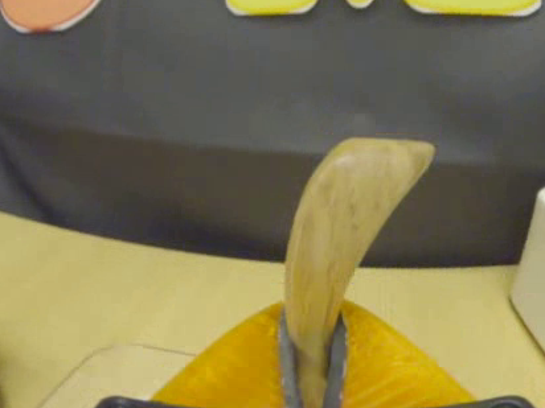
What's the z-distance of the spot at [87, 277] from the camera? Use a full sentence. The distance from the camera to the spot at [87, 277] is 0.527 m.
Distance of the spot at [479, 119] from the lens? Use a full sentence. Looking through the camera, the spot at [479, 119] is about 0.418 m away.
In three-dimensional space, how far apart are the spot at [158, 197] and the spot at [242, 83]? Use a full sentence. The segment joining the spot at [158, 197] and the spot at [242, 83] has a length of 0.231 m.
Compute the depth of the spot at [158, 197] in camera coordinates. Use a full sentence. Measured from the camera, the spot at [158, 197] is 0.615 m away.
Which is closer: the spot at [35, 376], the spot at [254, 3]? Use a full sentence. Looking at the spot at [35, 376] and the spot at [254, 3], the camera sits closer to the spot at [35, 376].
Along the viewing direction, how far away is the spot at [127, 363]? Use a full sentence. The depth of the spot at [127, 363] is 0.375 m.
